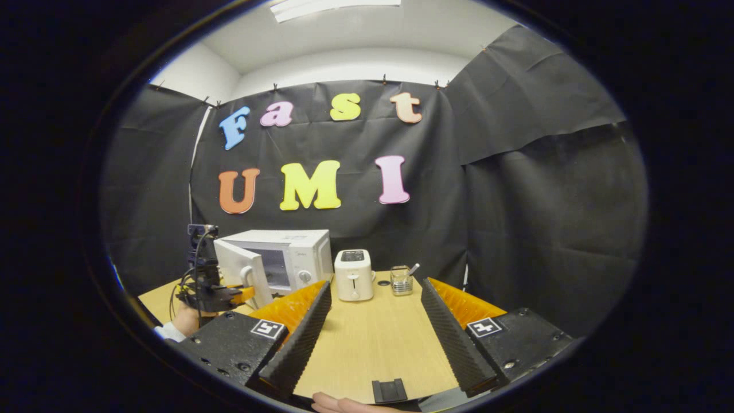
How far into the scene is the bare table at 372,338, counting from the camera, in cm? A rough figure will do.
38
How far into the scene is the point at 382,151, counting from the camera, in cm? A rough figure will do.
103
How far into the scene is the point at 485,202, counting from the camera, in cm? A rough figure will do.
80
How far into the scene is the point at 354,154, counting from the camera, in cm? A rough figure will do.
103
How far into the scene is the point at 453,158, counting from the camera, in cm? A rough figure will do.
100
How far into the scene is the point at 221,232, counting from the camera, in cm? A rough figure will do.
96
